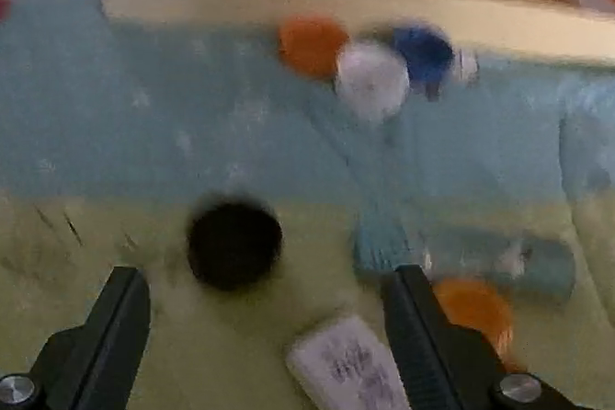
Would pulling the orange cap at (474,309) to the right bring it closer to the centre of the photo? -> no
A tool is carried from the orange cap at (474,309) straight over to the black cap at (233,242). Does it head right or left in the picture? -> left
